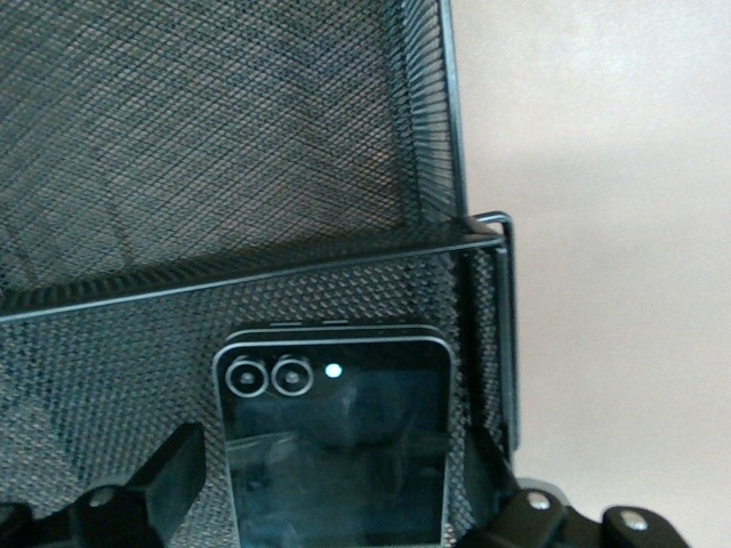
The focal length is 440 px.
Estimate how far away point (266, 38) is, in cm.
22.7
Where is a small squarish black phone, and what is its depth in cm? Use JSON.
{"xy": [334, 440], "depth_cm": 13.6}
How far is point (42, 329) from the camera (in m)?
0.233
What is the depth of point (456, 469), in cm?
15.0
